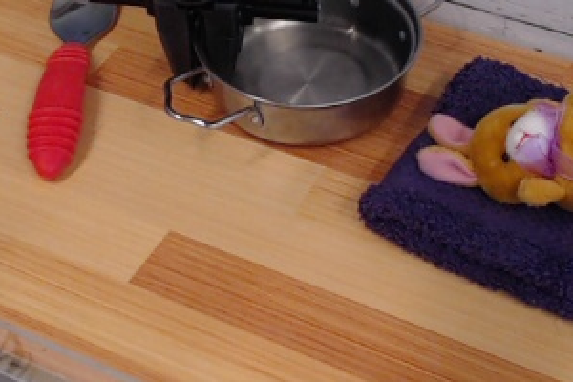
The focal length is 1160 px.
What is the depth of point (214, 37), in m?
0.499
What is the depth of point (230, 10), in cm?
48.7
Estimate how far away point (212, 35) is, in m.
0.499
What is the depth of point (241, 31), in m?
0.497
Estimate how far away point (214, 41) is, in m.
0.501
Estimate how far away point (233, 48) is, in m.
0.504
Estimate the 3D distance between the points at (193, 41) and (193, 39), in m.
0.001
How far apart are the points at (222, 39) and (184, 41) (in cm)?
1.8
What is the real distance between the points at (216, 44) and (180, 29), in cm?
1.7
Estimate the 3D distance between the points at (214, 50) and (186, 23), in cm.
1.7
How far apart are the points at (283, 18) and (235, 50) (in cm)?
2.5
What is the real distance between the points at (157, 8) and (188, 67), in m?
0.040
